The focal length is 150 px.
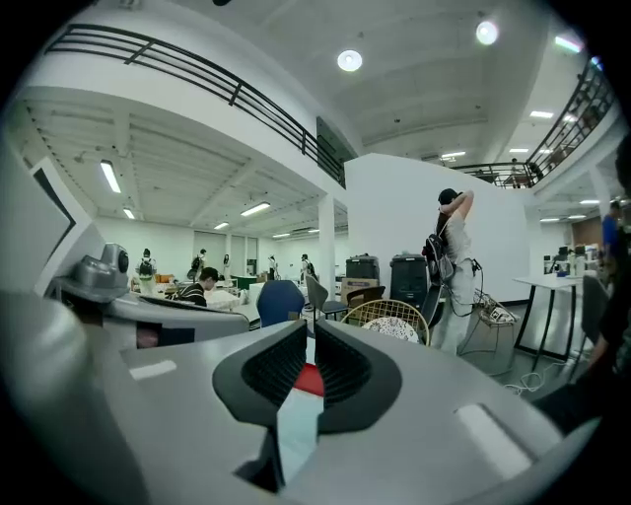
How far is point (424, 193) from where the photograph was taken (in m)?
2.509

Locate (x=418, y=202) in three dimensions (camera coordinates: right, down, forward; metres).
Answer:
(2.105, -0.932, 2.575)

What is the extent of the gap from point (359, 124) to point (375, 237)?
443.5cm

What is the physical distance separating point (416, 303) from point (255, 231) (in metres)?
5.543

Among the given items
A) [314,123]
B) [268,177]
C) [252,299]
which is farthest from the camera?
[252,299]

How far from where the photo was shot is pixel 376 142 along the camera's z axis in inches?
200.73

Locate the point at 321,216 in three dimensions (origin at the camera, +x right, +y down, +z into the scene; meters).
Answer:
(0.161, -0.648, 2.924)

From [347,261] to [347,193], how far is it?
1839 mm

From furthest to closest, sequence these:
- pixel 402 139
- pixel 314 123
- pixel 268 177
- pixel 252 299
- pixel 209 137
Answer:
1. pixel 402 139
2. pixel 252 299
3. pixel 314 123
4. pixel 268 177
5. pixel 209 137

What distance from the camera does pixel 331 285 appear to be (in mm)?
2720

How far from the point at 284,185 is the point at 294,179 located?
30.99 inches

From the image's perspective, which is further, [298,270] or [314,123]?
[298,270]

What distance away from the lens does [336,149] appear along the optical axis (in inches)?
220.19

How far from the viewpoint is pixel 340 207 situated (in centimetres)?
361.6

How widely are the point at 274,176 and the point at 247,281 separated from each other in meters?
3.628

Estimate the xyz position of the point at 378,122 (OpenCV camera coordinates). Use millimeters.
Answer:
(2287, -4492, 4131)

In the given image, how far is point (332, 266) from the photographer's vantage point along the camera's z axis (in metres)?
2.786

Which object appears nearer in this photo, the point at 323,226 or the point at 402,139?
the point at 323,226

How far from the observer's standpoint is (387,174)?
2.972 metres

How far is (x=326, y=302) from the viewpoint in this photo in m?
1.943

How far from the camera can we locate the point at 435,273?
1.083 m

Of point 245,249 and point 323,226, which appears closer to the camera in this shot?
point 323,226

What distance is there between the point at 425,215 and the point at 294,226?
14.351 feet
